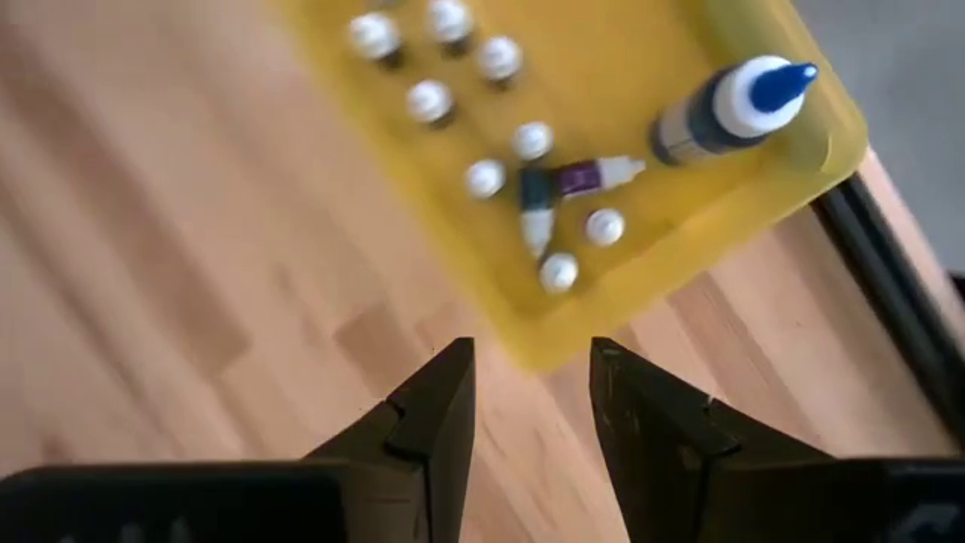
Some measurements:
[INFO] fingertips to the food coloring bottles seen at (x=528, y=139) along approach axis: 0.156 metres.
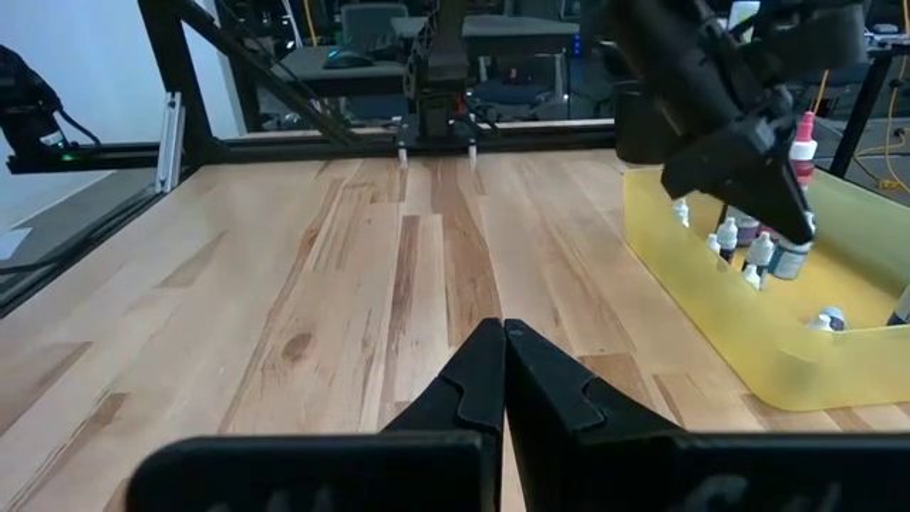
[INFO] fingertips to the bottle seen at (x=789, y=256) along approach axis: 0.217 metres.
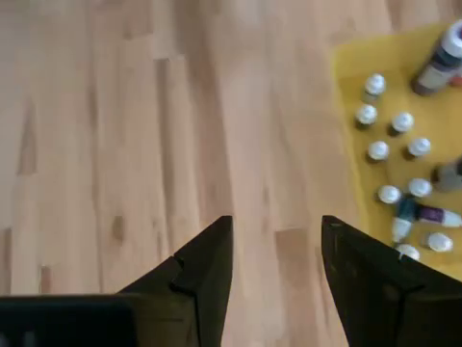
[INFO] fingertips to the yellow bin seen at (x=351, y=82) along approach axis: 0.297 metres.
